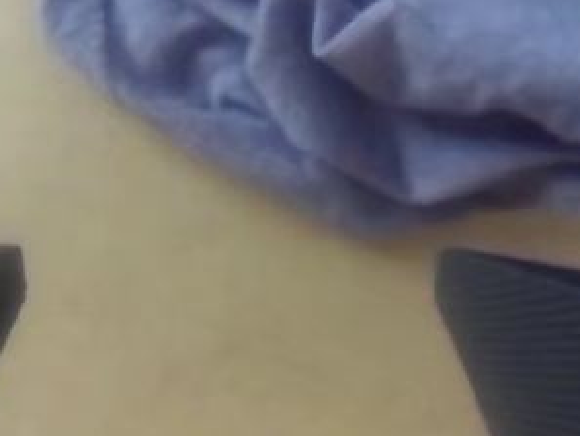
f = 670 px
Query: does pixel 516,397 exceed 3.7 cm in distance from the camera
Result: Yes
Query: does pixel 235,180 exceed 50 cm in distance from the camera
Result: No
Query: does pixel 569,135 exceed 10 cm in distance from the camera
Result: Yes
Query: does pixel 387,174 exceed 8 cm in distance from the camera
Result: Yes
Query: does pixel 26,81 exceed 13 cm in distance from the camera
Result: Yes
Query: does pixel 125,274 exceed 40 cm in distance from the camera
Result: No
